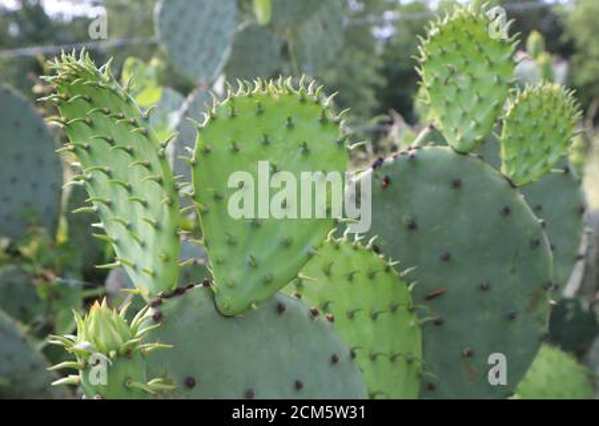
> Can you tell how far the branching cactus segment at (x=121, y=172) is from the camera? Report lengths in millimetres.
698
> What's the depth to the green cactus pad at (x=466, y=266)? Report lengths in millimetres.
917
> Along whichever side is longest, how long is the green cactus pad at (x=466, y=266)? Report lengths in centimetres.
19.1
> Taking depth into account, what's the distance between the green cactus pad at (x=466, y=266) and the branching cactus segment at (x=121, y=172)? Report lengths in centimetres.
31.9
